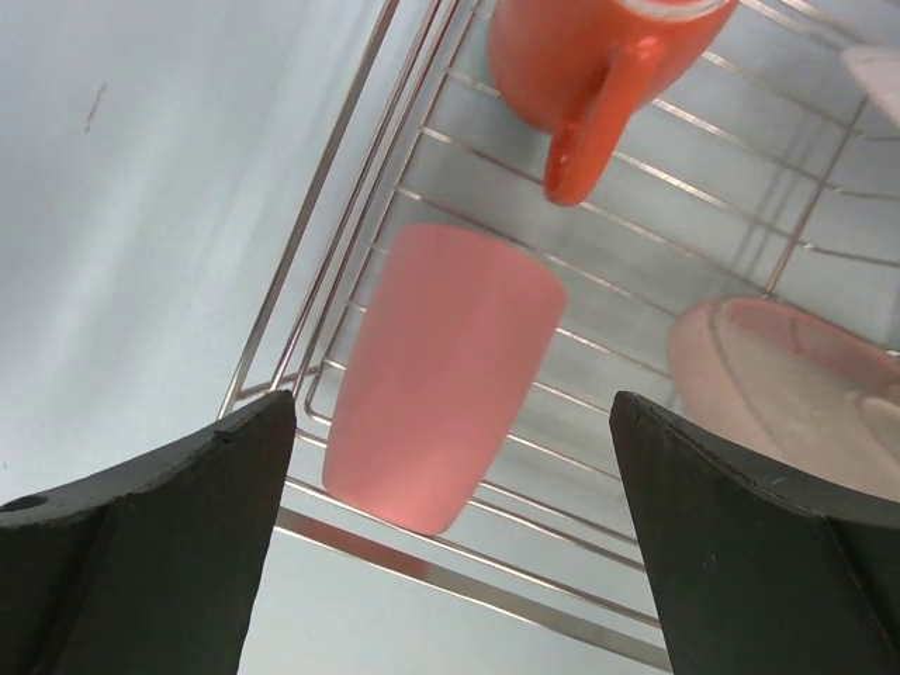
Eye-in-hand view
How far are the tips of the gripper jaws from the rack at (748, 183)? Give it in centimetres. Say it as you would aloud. Twenty-four centimetres
